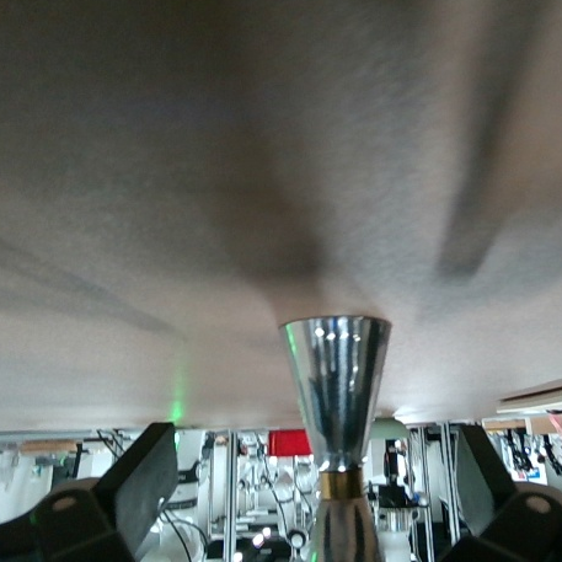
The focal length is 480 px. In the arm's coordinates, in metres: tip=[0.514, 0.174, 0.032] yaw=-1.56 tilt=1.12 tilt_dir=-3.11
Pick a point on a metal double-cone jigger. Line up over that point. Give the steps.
Metal double-cone jigger: at (336, 352)
Going straight down, the gripper lands at: (317, 452)
Offset right in the picture ≈ 0.009 m
Offset up in the picture ≈ 0.018 m
Picture right, in the arm's axes = (cos(yaw), sin(yaw)) = (cos(-1.56), sin(-1.56)) = (0.011, -1.000)
Picture up, in the arm's axes = (-sin(yaw), cos(yaw)) = (1.000, 0.011)
Move = offset right · picture right + offset up · picture up = 0.009 · (0.011, -1.000) + 0.018 · (1.000, 0.011) = (0.018, -0.009) m
Goal = tip + move = (0.514, 0.174) + (0.018, -0.009) = (0.532, 0.165) m
Length of the move = √(0.018² + (-0.009)²) = 0.02012 m
Lined up before moving (within 0.02 m)? 0.02012 ≥ 0.02, so no
